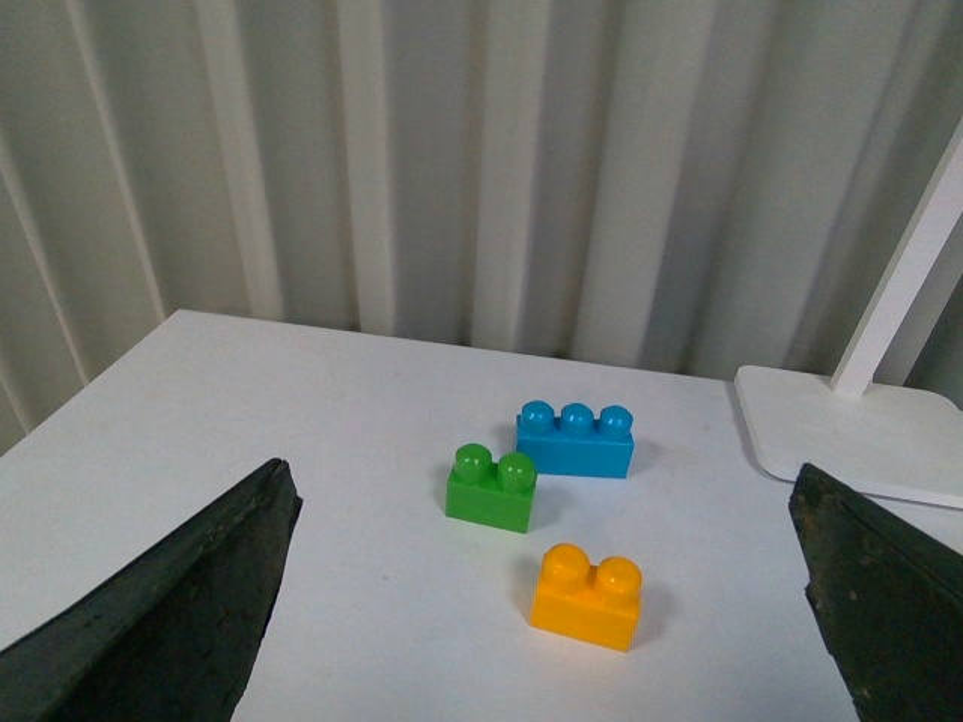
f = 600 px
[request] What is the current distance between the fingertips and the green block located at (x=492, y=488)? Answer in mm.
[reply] 341 millimeters
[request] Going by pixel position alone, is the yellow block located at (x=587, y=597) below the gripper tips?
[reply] yes
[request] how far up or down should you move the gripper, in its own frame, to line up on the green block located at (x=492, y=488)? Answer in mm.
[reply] down 225 millimeters
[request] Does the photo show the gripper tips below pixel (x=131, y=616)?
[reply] no
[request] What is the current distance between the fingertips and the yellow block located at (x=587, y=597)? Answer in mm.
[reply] 291 millimeters
